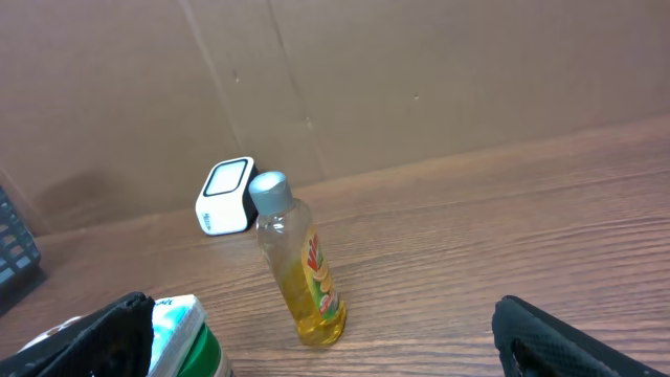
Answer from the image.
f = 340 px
The width across the yellow bottle works out to 0.048 m.
Of the scanner and the green-and-white carton, the shallower in depth is the green-and-white carton.
The Euclidean distance from the green-and-white carton at pixel (183,335) to the scanner at pixel (225,196) measures 0.337 m.
